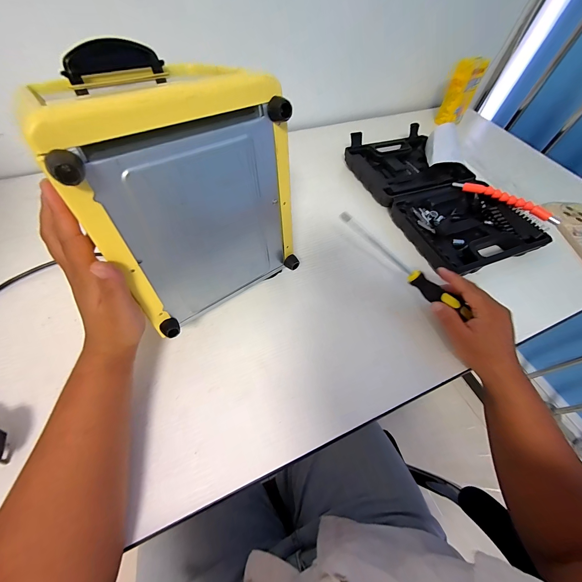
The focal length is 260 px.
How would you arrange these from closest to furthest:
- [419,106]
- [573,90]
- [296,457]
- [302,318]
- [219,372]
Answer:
[296,457], [219,372], [302,318], [573,90], [419,106]

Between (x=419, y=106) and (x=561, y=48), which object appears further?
(x=419, y=106)

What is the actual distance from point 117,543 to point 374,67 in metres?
1.46

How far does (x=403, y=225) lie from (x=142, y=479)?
48.5cm

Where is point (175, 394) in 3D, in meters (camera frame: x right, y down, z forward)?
(-0.130, 0.116, 0.296)

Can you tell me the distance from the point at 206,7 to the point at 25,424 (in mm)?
1599

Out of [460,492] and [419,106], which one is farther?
[419,106]

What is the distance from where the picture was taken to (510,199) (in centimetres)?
45.3

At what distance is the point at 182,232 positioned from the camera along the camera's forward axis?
0.25m

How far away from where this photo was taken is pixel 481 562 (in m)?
0.21

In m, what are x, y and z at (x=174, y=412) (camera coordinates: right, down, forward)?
(-0.127, 0.131, 0.287)

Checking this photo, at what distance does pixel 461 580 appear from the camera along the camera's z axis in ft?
0.67

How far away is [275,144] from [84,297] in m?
0.22

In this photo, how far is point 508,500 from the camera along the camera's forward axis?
0.31 meters

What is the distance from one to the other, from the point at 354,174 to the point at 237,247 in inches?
14.14

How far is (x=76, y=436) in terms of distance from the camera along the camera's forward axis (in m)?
0.21

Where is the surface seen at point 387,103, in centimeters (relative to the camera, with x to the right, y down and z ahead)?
(39.9, -77.6, 109.4)

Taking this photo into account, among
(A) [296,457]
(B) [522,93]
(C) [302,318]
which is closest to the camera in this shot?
(A) [296,457]

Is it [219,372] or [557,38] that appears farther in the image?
[557,38]

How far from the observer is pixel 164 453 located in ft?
0.88

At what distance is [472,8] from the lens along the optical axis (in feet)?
2.49

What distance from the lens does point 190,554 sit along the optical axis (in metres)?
0.35

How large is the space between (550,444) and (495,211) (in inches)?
14.03
